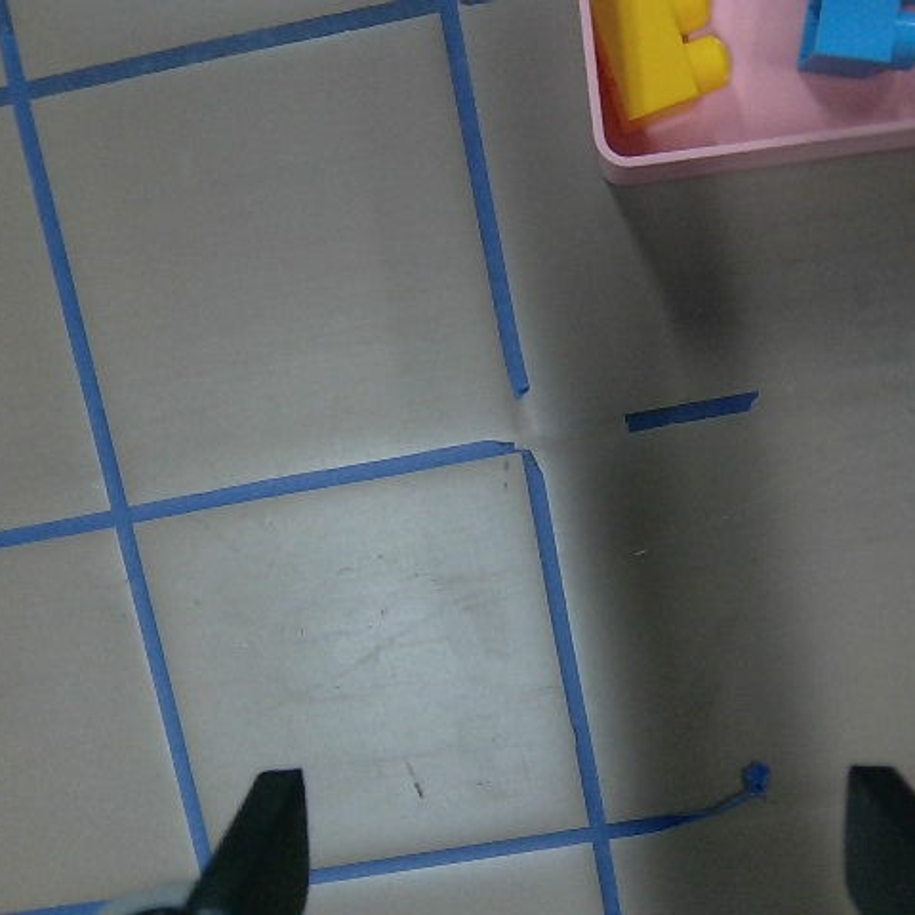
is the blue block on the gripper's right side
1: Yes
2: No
1
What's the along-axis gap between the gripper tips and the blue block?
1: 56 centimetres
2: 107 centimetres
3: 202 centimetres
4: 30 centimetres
4
